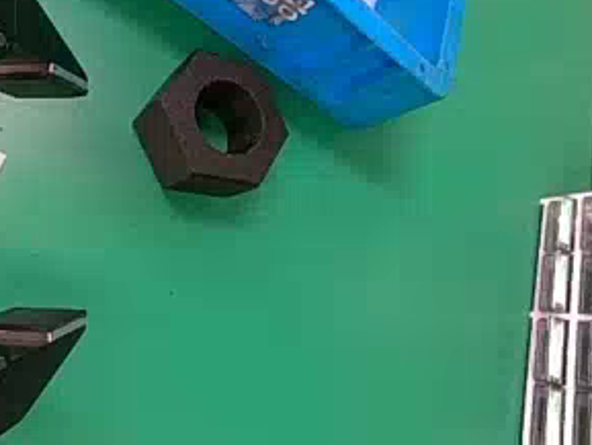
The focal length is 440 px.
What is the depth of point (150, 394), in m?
0.282
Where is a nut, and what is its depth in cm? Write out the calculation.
Location: (218, 85)
Edge pixels: (168, 187), (259, 76)
Apparent span = sqrt((259 - 168)**2 + (187 - 76)**2) = 144 px
True span ~ 9.8 cm
Depth = focal length * true span / apparent span = 440 * 9.8 / 144 = 29.9 cm
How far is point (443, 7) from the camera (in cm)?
36.7
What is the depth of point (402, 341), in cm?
42.0
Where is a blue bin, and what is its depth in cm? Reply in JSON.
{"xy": [365, 54], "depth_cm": 32.9}
